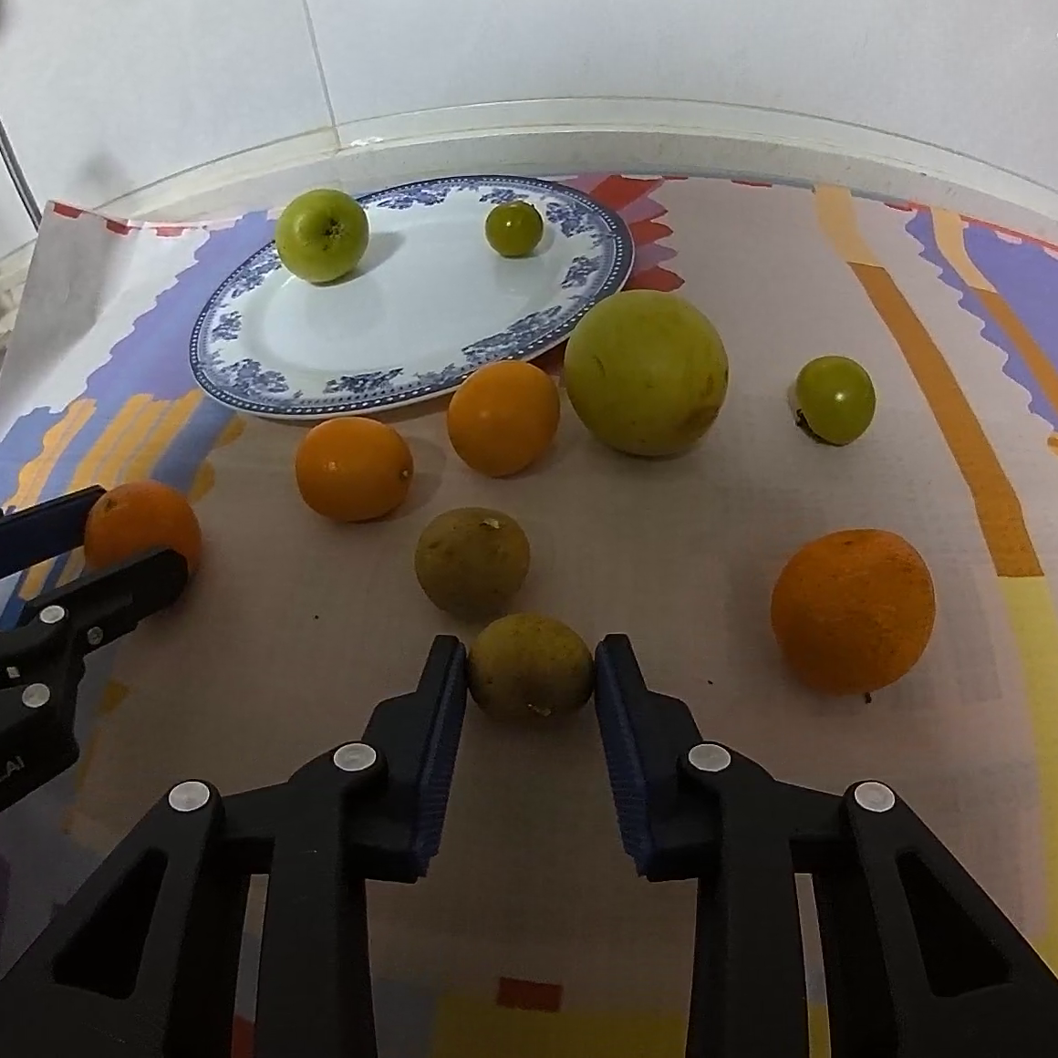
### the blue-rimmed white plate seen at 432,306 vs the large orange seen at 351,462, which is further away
the blue-rimmed white plate

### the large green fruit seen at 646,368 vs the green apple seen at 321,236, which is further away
the green apple

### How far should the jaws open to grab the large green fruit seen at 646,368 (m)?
~0.048 meters

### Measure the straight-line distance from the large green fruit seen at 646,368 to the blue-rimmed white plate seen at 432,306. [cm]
~12.8 centimeters

